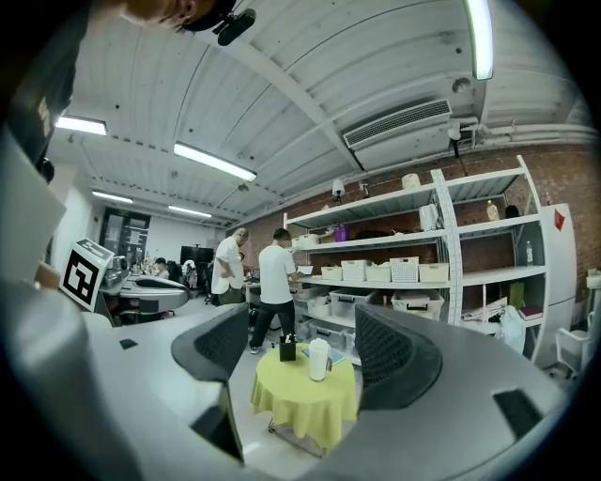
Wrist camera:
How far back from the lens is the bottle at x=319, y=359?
507mm.
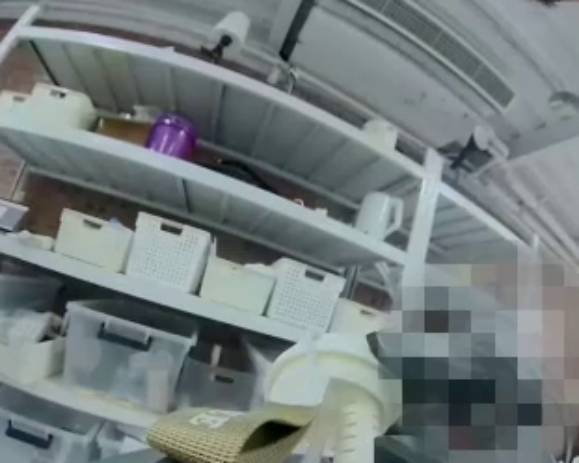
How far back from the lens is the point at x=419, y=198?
1252mm.
